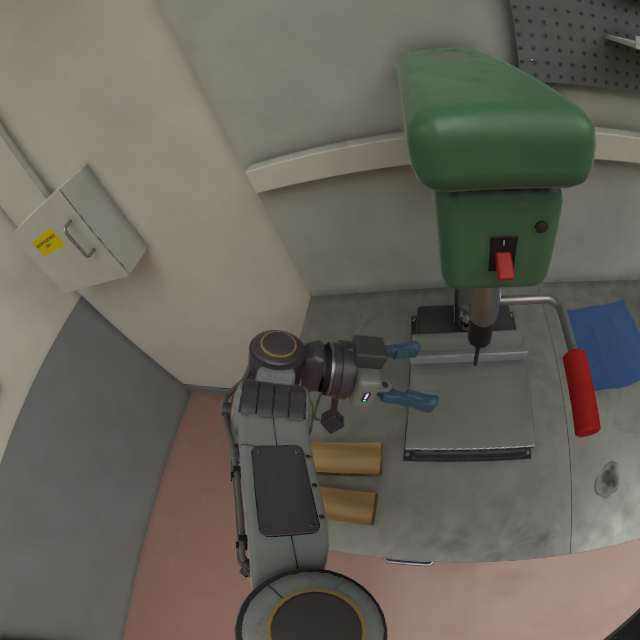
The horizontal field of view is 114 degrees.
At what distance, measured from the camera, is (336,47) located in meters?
0.418

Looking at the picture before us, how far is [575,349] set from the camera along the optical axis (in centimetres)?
29.3

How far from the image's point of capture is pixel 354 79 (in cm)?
46.4

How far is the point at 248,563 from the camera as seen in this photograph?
17.0cm

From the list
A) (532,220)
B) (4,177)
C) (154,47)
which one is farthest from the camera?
(4,177)

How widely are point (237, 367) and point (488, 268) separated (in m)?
1.496

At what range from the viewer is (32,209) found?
0.880 m

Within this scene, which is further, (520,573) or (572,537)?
(520,573)

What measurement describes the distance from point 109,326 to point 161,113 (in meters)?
1.334

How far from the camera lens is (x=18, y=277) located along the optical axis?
100.4cm

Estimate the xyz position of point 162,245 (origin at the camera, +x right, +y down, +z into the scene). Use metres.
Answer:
(-0.520, -0.246, 0.957)

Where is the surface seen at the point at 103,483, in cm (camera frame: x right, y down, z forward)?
(-119.3, 90.1, 133.4)

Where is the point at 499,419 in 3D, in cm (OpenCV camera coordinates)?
(34.8, 19.3, 53.8)

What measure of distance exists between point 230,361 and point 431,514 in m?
1.257

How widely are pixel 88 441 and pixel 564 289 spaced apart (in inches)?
83.12

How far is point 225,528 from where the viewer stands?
1.448 metres

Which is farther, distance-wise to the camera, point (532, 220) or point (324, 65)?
point (324, 65)

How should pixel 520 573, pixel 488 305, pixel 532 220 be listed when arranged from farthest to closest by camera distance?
pixel 520 573 → pixel 488 305 → pixel 532 220

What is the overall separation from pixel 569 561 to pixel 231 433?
161.9 cm

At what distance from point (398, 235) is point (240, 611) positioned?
758 millimetres

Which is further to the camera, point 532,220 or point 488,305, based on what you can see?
point 488,305

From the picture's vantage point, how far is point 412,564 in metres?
0.596

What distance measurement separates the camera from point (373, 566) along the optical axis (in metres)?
1.145
